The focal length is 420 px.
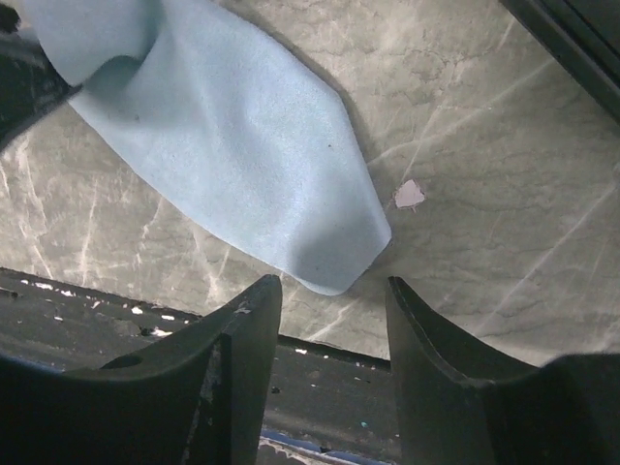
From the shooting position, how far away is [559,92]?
10.6cm

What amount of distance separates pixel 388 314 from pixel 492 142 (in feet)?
0.194

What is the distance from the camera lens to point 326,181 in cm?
13.6

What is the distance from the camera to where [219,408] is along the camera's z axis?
82mm

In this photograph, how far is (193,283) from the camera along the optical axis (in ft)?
0.599

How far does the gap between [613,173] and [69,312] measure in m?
0.237

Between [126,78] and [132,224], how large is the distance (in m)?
0.061

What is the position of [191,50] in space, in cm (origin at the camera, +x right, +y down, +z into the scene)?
(-3.6, -5.5, 13.0)

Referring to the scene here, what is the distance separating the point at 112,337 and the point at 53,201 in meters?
0.073

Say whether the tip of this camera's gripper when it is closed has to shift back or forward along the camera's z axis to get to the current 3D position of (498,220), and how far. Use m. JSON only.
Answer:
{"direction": "back", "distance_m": 0.022}

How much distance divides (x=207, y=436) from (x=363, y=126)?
92 mm

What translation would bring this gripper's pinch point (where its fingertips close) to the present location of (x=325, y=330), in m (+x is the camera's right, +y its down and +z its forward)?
(-0.001, 0.022, 0.022)

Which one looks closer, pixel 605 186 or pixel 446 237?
pixel 605 186

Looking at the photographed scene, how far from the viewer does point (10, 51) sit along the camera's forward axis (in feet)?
0.373

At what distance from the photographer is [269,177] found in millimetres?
143

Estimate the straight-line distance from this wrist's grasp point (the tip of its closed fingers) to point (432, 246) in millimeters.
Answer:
38

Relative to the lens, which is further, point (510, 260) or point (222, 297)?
point (222, 297)

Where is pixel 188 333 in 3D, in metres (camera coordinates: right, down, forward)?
(-0.026, 0.022, 0.094)

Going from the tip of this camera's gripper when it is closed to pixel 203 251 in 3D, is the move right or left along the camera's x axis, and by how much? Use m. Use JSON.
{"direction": "left", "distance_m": 0.049}

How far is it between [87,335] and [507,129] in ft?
0.709

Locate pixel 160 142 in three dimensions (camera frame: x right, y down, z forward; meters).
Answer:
(-0.051, -0.031, 0.150)

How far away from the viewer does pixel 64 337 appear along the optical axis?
23.0 cm

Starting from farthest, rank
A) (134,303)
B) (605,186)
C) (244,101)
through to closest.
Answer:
(134,303), (244,101), (605,186)

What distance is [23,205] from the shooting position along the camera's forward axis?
0.635ft

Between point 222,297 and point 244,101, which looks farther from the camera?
point 222,297

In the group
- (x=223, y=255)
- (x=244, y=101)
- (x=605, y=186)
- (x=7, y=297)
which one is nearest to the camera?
(x=605, y=186)

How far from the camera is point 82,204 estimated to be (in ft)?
0.595
